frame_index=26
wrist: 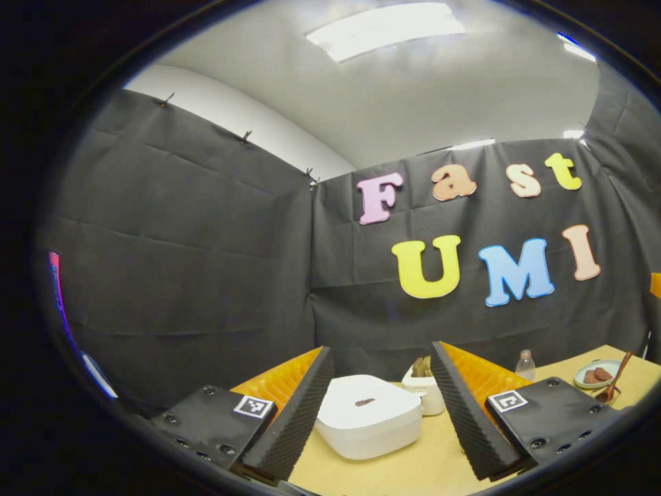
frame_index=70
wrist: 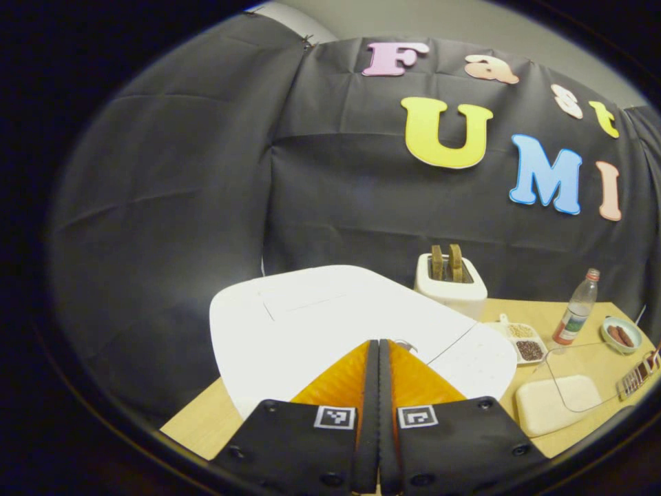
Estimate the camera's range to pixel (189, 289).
68.9 centimetres
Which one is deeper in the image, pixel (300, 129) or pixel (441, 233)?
pixel (300, 129)
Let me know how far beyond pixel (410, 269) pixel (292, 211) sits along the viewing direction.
15.8 centimetres
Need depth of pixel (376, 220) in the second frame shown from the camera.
77.4 centimetres
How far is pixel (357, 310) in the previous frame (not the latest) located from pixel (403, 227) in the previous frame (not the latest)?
57.4 centimetres
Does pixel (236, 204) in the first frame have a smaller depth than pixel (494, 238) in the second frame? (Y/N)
N
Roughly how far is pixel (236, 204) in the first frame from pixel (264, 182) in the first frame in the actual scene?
29.8 centimetres
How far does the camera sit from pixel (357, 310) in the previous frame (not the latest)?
115.0 centimetres
